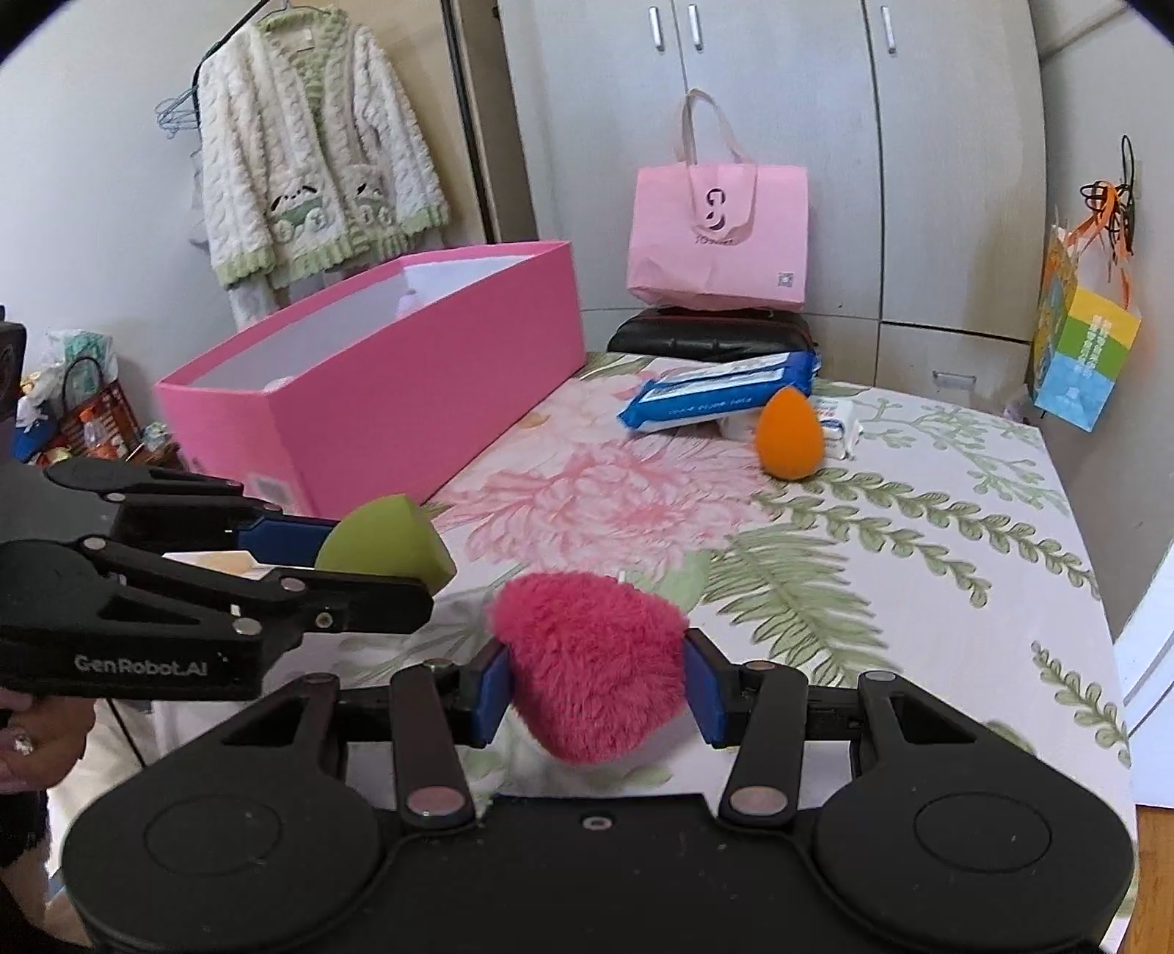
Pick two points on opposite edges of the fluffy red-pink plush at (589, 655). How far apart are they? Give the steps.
True size: about 4.9 cm
Endpoints: (589, 573), (589, 762)
Size in the image = 762 - 573 = 189 px
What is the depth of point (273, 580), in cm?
12.9
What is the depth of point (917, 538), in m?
0.245
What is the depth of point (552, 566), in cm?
26.6
